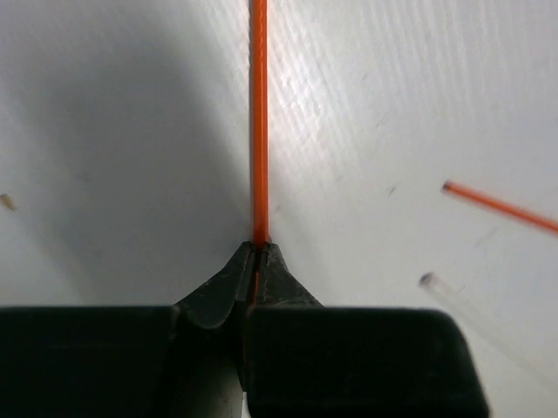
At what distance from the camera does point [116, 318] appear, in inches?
1.3 in
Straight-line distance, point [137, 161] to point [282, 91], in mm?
60 mm
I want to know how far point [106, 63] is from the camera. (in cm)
11.2 cm
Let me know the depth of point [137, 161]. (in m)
0.127 m
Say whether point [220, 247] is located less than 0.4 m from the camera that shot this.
yes
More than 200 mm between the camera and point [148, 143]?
no
